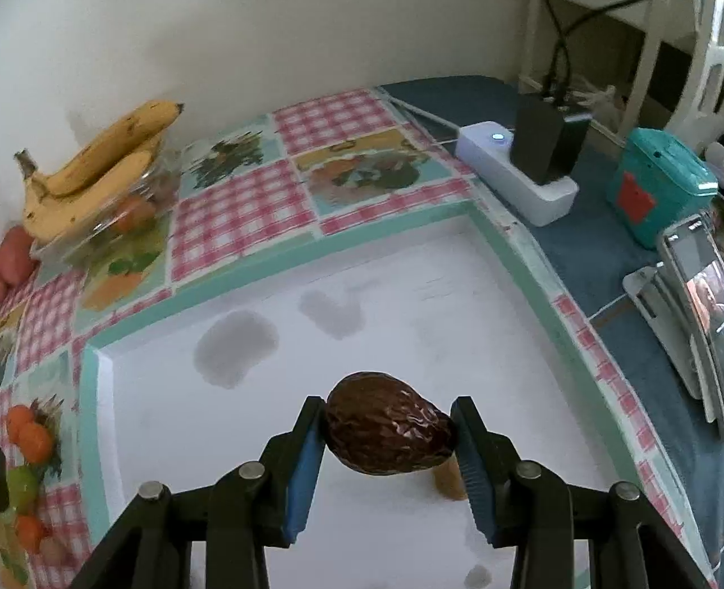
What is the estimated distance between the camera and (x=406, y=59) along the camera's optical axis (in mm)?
385

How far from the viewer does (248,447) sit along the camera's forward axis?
16.9cm

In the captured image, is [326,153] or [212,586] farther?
[326,153]

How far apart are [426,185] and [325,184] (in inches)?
3.25

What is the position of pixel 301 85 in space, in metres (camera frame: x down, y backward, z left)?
(-0.267, -0.376, 0.080)

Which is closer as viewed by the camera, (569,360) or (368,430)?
(368,430)

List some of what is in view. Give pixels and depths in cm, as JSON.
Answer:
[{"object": "power strip", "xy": [516, 178], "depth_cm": 23.7}, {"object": "tray", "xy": [331, 251], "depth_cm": 21.5}]

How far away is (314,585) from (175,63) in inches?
19.37

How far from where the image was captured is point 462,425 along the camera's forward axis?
9.4 cm

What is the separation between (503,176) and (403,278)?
126mm

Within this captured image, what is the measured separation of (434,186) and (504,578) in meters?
0.266

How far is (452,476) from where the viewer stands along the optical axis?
13.5cm

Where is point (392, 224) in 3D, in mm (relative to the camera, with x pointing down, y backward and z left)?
(-44, -213, -19)

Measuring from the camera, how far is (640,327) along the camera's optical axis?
0.599ft

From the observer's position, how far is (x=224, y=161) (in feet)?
1.105

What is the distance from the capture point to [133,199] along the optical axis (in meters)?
0.251

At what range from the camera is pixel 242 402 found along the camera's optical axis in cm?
18.4

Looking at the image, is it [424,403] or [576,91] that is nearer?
[424,403]
